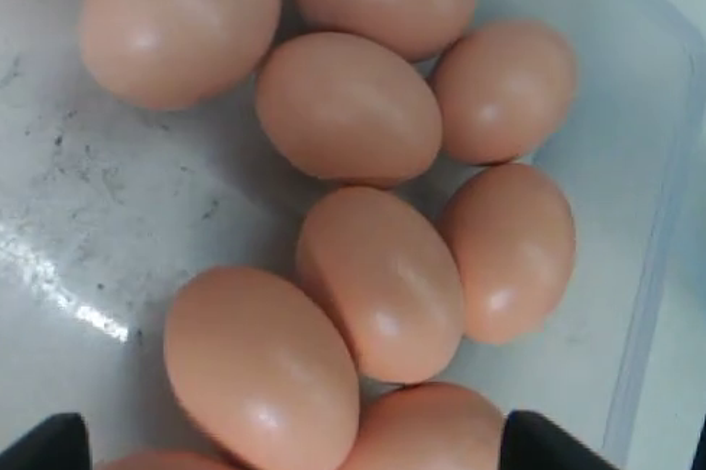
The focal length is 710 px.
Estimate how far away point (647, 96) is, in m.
0.31
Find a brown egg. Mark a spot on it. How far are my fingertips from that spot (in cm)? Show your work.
Where the fingertips would meet: pixel (296, 467), depth ≈ 12.0 cm
Brown egg: pixel (349, 113), depth ≈ 19.0 cm
Forward = object depth − fingertip depth = 19.0 − 12.0 = 7.0 cm
Right of the fingertips ≈ 1.5 cm
Down from the fingertips ≈ -7.6 cm
Straight-line distance = √(forward² + right² + down²) = √(7.0² + 1.5² + (-7.6)²) = 10.4 cm
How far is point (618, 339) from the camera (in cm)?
28.4
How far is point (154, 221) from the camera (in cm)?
20.1
